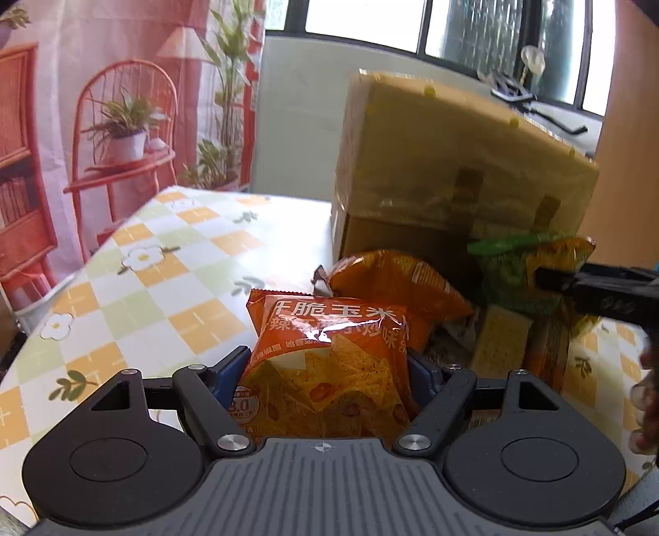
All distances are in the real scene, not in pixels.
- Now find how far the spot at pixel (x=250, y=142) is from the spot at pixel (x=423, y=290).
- 137.2 cm.
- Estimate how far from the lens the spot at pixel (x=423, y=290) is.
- 22.3 cm.
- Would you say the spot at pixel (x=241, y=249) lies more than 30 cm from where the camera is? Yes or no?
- Yes.
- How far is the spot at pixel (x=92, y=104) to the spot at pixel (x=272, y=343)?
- 92.2 cm.
